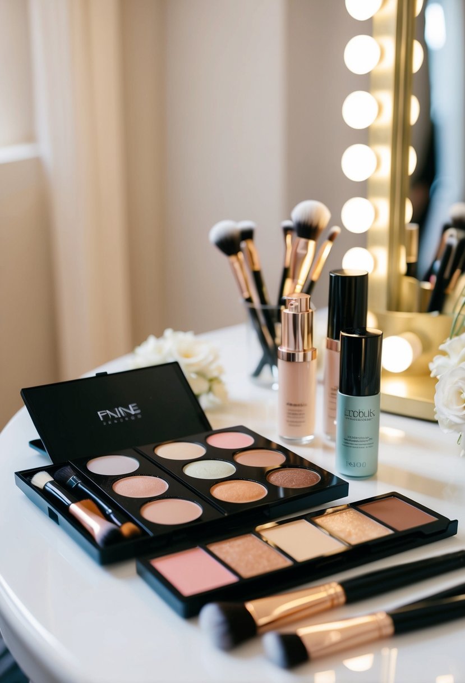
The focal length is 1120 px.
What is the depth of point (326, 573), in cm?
66.1
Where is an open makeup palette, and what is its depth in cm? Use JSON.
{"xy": [163, 464], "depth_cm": 76.1}
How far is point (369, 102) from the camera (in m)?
0.936
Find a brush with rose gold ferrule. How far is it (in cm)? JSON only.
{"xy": [237, 264], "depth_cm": 94.5}
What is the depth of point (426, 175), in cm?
95.1
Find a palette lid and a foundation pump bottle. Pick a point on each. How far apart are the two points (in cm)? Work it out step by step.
Palette lid: pixel (114, 411), depth ≈ 81.4 cm
Foundation pump bottle: pixel (339, 320), depth ≈ 80.4 cm
Offset across the image ≈ 17.6 cm
Depth offset = 81.4 - 80.4 = 1.0 cm
Distance = √(offset across the image² + depth offset²) = √(17.6² + 1.0²) = 17.6 cm
